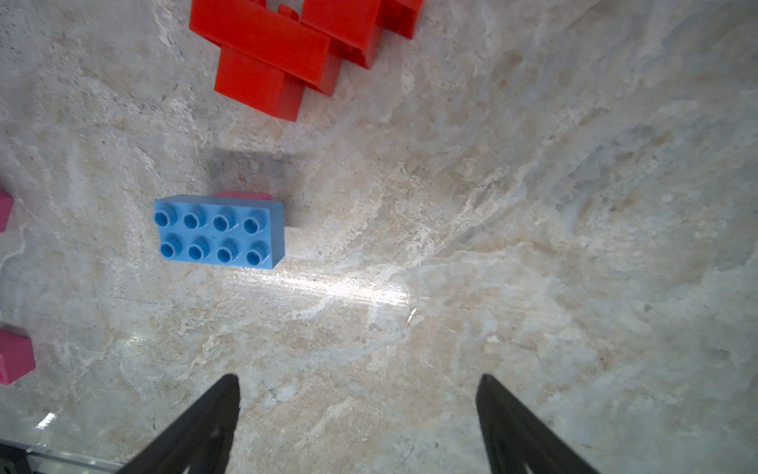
* **the blue brick L/R of the gripper:** Left
* **the blue brick vertical displacement from fingertip boresight, wrist camera:** Up by 2.8 cm
* **the blue brick along-axis offset from the gripper tips:** 6.4 cm
